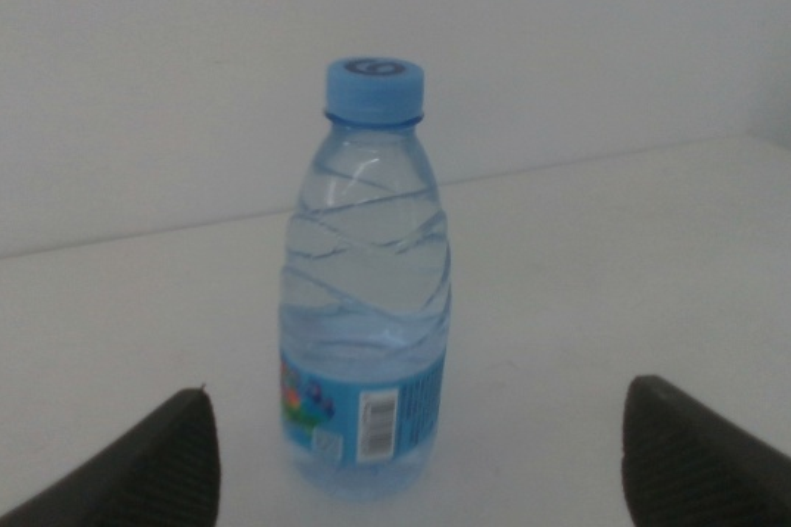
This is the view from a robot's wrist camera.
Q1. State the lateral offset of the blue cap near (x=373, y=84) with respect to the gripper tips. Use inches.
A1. Maybe 0.4 in left.

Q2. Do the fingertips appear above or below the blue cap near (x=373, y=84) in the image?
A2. In the image, the fingertips are below the blue cap near (x=373, y=84).

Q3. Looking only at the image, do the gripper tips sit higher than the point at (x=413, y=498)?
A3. Yes.

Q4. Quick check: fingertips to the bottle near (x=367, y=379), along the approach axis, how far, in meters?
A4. The bottle near (x=367, y=379) is 0.109 m ahead.

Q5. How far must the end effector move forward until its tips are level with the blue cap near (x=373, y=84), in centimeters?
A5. Approx. 10.7 cm.

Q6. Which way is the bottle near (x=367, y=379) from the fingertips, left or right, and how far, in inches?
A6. Looks like 0.6 in left.

